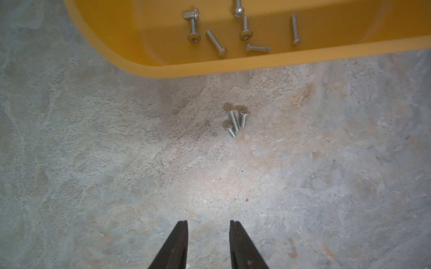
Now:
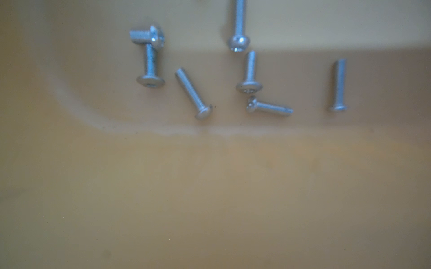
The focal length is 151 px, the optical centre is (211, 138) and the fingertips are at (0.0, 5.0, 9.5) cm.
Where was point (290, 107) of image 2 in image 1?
[268, 47]
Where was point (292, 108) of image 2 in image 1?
[269, 47]
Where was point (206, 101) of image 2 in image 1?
[222, 46]
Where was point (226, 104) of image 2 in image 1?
[234, 48]
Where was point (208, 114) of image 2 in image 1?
[224, 52]
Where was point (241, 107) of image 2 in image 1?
[242, 49]
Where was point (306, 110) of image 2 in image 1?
[276, 44]
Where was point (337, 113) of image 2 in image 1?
[296, 45]
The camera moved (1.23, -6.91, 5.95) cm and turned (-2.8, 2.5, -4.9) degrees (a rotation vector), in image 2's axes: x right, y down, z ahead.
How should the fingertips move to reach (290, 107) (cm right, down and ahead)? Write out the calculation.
In image 1: (268, 47)
Lens distortion: small, but non-square pixels can throw off triangulation
Depth ≈ 7.7 cm
Right of the camera = (x − centre x) × depth ÷ focal length = (290 − 211) × 7.7 ÷ 151 = 4.0 cm
Down from the camera = (y − centre y) × depth ÷ focal length = (107 − 138) × 7.7 ÷ 151 = -1.6 cm
Offset = (right, down, depth) − fingertips = (4.0, -1.6, 7.7) − (0.0, 5.0, 9.5) = (4.0, -6.6, -1.8) cm
Would the fingertips close on that exact spot? no
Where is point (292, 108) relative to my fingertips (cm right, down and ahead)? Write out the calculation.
In image 1: (269, 47)
Lens distortion: small, but non-square pixels can throw off triangulation
Depth ≈ 7.7 cm
Right of the camera = (x − centre x) × depth ÷ focal length = (292 − 211) × 7.7 ÷ 151 = 4.1 cm
Down from the camera = (y − centre y) × depth ÷ focal length = (108 − 138) × 7.7 ÷ 151 = -1.5 cm
Offset = (right, down, depth) − fingertips = (4.1, -1.5, 7.7) − (0.0, 5.0, 9.5) = (4.1, -6.5, -1.8) cm
Would the fingertips close on that exact spot? no
